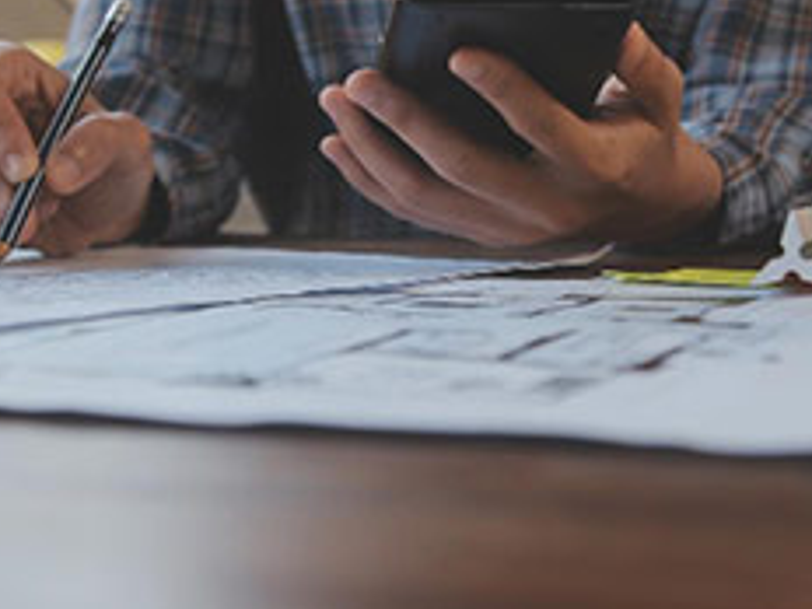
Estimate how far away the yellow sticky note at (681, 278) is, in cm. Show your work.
Endpoints: (606, 276), (756, 276)
Actual size ≈ 5.8 cm
Size in the image = 756 - 606 = 150 px
Focal length ≈ 1690 px
Distance = focal length * actual size / size in the image = 1690 * 5.8 / 150 = 65.3 cm
